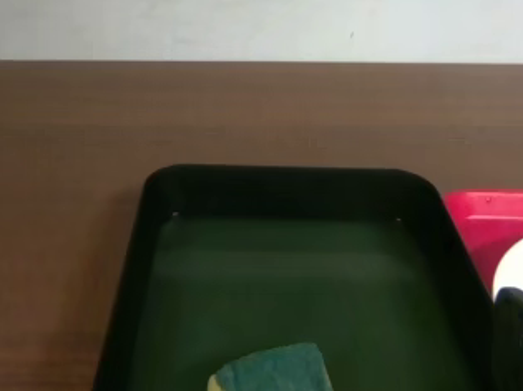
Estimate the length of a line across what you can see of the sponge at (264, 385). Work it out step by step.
Real size ≈ 5.3 cm
Edges: (208, 385), (329, 385)
Apparent size = 329 − 208 = 121 px
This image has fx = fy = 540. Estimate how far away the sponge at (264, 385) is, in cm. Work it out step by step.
Distance from the camera = focal length × real size ÷ apparent size = 540 × 5.3 ÷ 121 = 23.7 cm
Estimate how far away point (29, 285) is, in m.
0.324
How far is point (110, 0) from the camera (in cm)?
59.5
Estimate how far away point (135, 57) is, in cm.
62.7
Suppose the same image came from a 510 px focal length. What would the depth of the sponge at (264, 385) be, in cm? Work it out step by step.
Distance from the camera = focal length × real size ÷ apparent size = 510 × 5.3 ÷ 121 = 22.3 cm
